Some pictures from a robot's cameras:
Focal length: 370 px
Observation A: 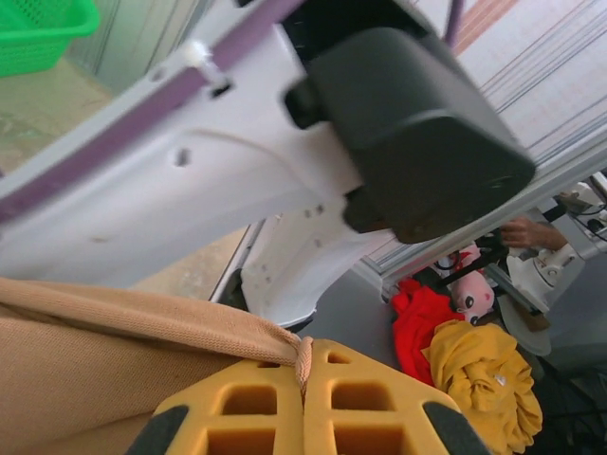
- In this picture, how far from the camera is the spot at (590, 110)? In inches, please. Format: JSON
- {"estimate_in": 19.7}
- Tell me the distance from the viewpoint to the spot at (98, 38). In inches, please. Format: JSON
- {"estimate_in": 23.1}
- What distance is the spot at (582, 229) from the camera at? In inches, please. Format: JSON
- {"estimate_in": 28.7}
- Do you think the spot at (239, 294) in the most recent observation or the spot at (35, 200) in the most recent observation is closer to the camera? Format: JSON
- {"estimate": "spot at (35, 200) in the most recent observation"}
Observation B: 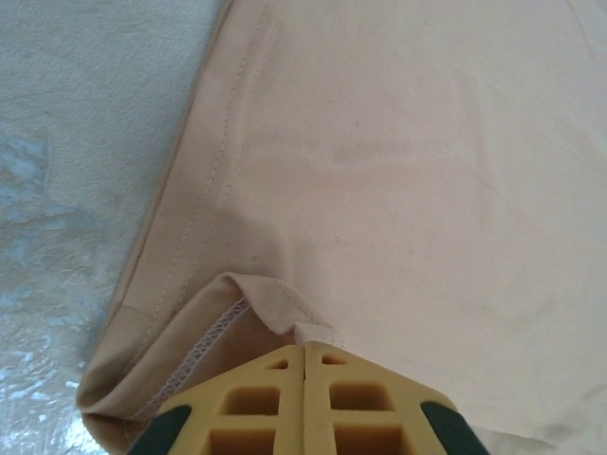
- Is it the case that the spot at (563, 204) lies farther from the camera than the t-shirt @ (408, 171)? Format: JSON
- {"estimate": true}
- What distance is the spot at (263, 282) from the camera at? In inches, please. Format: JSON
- {"estimate_in": 5.2}
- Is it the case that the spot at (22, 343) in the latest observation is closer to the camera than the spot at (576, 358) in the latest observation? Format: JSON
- {"estimate": true}
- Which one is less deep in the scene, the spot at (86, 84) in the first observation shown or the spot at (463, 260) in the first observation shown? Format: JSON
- {"estimate": "spot at (86, 84) in the first observation shown"}
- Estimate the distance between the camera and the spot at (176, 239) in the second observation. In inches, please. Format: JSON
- {"estimate_in": 4.9}
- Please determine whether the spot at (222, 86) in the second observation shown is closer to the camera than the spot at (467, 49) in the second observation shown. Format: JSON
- {"estimate": true}
